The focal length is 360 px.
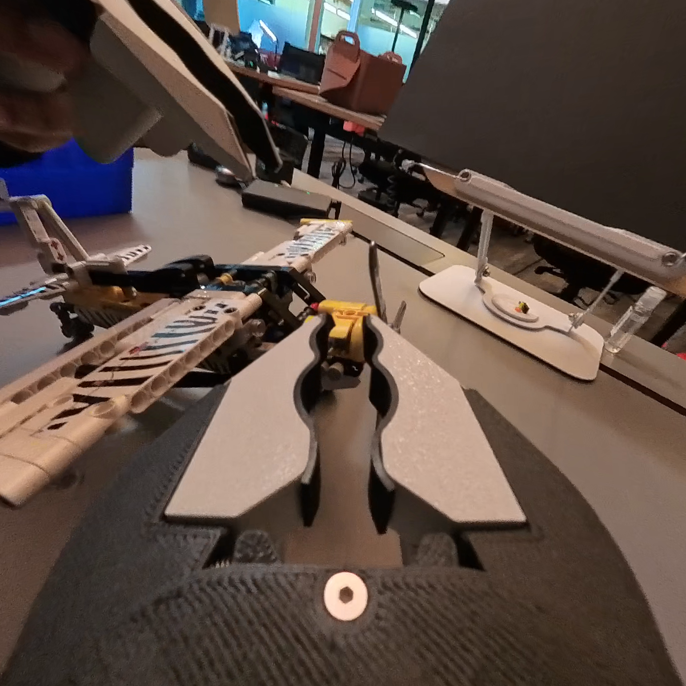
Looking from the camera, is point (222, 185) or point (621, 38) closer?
point (621, 38)

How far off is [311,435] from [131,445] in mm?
170

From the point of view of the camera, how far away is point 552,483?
6.9 cm

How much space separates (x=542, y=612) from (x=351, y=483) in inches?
6.94

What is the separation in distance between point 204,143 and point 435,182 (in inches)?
12.51

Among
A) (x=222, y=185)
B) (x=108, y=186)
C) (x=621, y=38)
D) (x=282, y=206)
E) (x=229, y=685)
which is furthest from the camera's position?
(x=222, y=185)

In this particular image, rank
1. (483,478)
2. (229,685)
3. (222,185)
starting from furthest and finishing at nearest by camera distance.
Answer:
(222,185) > (483,478) > (229,685)

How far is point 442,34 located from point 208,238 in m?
0.349

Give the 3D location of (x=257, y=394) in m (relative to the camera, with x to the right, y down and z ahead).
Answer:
(-0.022, 0.013, 0.092)

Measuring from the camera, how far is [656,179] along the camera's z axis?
0.972 feet

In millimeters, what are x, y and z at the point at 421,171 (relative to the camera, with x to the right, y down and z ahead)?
(90, -198, 412)

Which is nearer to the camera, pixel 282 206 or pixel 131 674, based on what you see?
pixel 131 674

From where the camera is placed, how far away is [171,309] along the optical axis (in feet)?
0.529

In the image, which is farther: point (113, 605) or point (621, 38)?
point (621, 38)

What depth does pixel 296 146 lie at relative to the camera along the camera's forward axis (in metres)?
0.671

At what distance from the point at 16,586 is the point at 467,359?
345 millimetres

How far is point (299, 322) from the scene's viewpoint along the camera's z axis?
7.12 inches

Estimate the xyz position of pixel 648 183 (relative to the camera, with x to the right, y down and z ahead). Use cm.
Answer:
(25.7, -13.4, 29.9)

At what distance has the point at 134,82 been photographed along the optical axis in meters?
0.134

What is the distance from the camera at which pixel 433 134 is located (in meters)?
0.398

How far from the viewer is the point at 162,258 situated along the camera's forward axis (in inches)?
14.57

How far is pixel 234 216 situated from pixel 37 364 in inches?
13.24

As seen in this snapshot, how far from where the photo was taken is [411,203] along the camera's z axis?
91.25 inches
